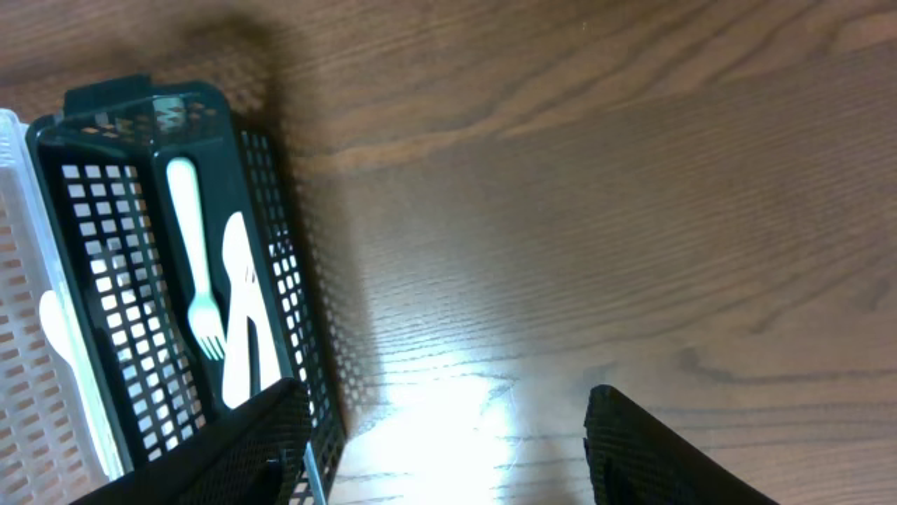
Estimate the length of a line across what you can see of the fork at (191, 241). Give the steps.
Physical size ≈ 15.6 cm
Endpoints: (177, 159), (211, 359)
Apparent size = √((211 − 177)² + (359 − 159)²) = 203 px
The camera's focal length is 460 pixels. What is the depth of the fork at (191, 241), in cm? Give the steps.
Depth = focal length × physical size / apparent size = 460 × 15.6 / 203 = 35.3 cm
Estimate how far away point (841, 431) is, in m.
0.33
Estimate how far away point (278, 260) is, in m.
0.29
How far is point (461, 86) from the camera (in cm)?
32.0
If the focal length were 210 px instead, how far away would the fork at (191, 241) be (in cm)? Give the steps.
Depth = focal length × physical size / apparent size = 210 × 15.6 / 203 = 16.1 cm
